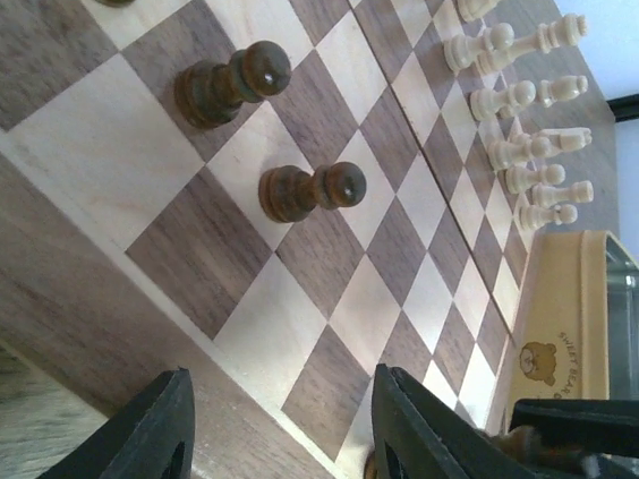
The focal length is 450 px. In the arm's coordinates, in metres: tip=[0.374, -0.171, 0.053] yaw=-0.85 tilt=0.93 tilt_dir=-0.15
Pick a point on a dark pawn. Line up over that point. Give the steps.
Dark pawn: pixel (212, 91)
Spot straight below the gripper: (227, 382)
Error right in the picture ≈ -0.014 m
Error up in the picture ≈ 0.066 m
Picture right, in the arm's axes = (cos(yaw), sin(yaw)) = (cos(-0.85), sin(-0.85)) = (0.660, -0.751)
Picture up, in the arm's axes = (-sin(yaw), cos(yaw)) = (0.751, 0.660)
Move = error right × picture right + error up × picture up = -0.014 × (0.660, -0.751) + 0.066 × (0.751, 0.660) = (0.040, 0.054) m
New position = tip + move = (0.374, -0.171) + (0.040, 0.054) = (0.414, -0.117) m
Length of the move = √(0.040² + 0.054²) = 0.067 m
Lined up already (within 0.02 m)? 0.067 ≥ 0.02, so no
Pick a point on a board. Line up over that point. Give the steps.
Board: pixel (406, 280)
Spot straight below the gripper: (227, 382)
Error right in the picture ≈ 0.084 m
Error up in the picture ≈ 0.025 m
Picture right, in the arm's axes = (cos(yaw), sin(yaw)) = (cos(-0.85), sin(-0.85)) = (0.660, -0.751)
Picture up, in the arm's axes = (-sin(yaw), cos(yaw)) = (0.751, 0.660)
Move = error right × picture right + error up × picture up = 0.084 × (0.660, -0.751) + 0.025 × (0.751, 0.660) = (0.074, -0.047) m
New position = tip + move = (0.374, -0.171) + (0.074, -0.047) = (0.448, -0.218) m
Length of the move = √(0.074² + (-0.047)²) = 0.088 m
Lined up already (within 0.02 m)? 0.088 ≥ 0.02, so no
